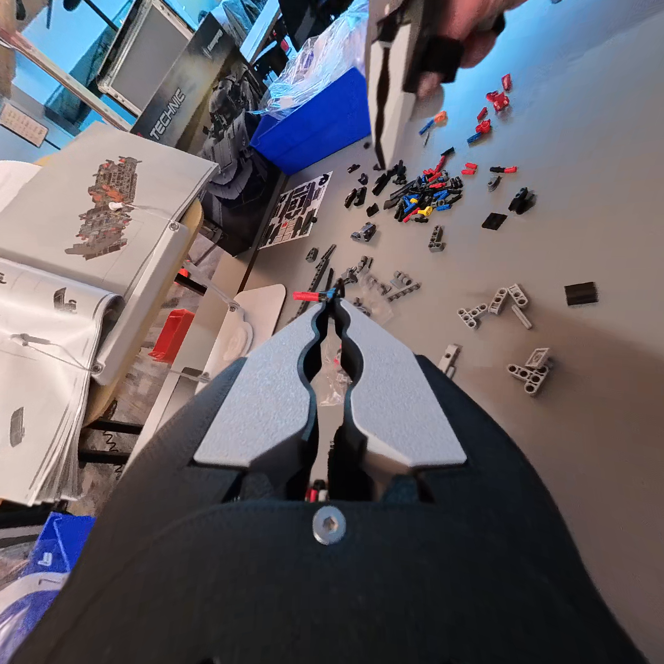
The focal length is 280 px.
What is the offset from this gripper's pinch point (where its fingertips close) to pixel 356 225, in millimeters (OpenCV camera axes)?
(36, -144, 266)

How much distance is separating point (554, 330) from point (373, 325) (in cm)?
18.4

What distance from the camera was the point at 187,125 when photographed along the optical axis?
1.698 feet

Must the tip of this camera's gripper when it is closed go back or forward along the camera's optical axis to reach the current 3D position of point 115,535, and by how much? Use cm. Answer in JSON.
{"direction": "back", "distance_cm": 10.0}

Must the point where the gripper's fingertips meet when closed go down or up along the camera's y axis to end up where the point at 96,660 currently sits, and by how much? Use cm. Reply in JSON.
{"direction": "down", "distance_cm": 5.8}

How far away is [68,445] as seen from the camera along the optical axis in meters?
0.289

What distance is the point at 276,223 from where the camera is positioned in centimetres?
59.3

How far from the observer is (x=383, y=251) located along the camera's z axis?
360 mm

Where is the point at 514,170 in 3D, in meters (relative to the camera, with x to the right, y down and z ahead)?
(0.187, -0.165, 0.285)

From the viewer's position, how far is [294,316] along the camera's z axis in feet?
1.342

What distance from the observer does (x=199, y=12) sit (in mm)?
4774

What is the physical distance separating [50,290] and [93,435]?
3.762m

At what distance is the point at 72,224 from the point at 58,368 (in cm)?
18.5

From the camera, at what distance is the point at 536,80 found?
318 mm

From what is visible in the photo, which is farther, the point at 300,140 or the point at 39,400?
the point at 300,140

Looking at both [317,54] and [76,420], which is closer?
[76,420]

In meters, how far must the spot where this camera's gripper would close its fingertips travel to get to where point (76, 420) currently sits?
0.320

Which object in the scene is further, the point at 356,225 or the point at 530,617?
the point at 356,225

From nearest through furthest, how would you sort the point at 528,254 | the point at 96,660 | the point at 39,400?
the point at 96,660, the point at 528,254, the point at 39,400

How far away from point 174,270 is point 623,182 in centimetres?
46.2

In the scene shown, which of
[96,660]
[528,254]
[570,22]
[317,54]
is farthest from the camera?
[317,54]

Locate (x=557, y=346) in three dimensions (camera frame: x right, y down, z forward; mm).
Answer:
(168, 11, 207)

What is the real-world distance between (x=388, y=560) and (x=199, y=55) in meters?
0.797

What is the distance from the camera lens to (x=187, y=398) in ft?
1.711

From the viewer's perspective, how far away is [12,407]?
0.286 meters

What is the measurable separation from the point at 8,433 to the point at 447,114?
647 mm

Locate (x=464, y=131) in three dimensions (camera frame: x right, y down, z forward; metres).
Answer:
(0.170, -0.256, 0.356)
